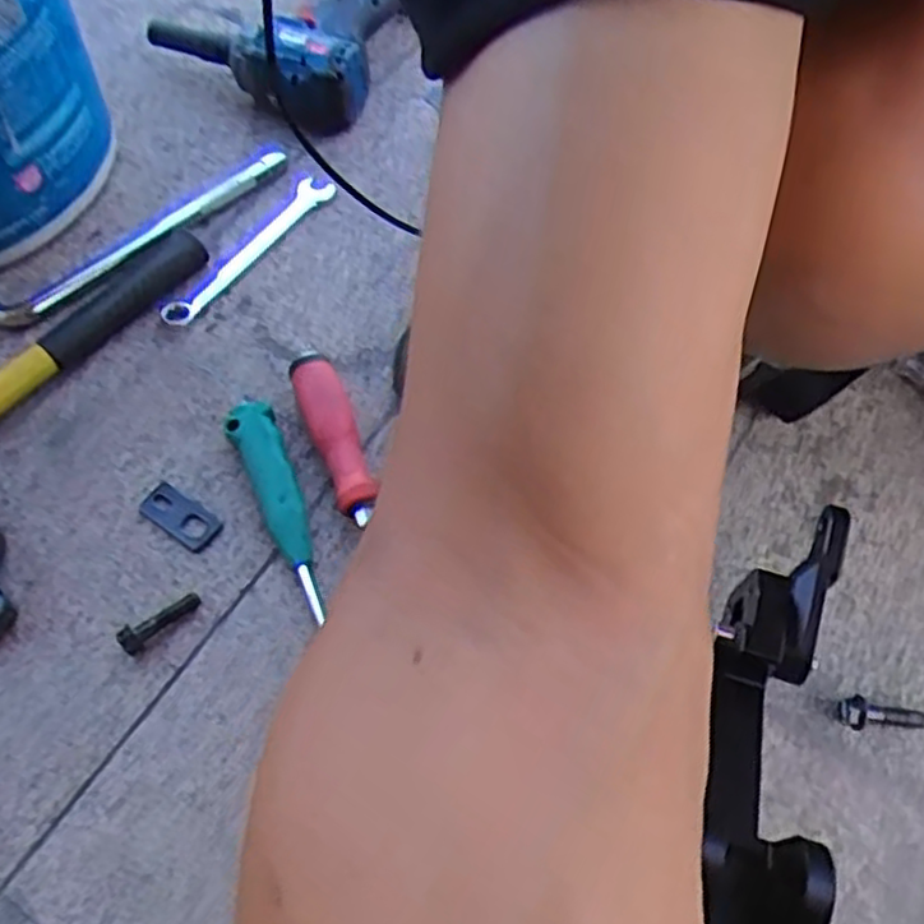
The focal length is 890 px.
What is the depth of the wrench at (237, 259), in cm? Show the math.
Edge pixels: (162, 322), (325, 179)
Actual size parallel to the image plane: about 16.0 cm
Size in the image = sqrt((325 - 162)^2 + (322 - 179)^2) = 217 px
Depth = focal length * actual size / size in the image = 890 * 16.0 / 217 = 65.6 cm
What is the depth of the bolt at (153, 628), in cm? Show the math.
Edge pixels: (122, 649), (196, 593)
Actual size parallel to the image plane: about 5.4 cm
Size in the image = sqrt((196 - 122)^2 + (649 - 593)^2) = 93 px
Depth = focal length * actual size / size in the image = 890 * 5.4 / 93 = 51.7 cm
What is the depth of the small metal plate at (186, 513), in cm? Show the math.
Edge pixels: (149, 493), (213, 540)
Actual size parallel to the image plane: about 5.0 cm
Size in the image = sqrt((213 - 149)^2 + (540 - 493)^2) = 79 px
Depth = focal length * actual size / size in the image = 890 * 5.0 / 79 = 56.3 cm
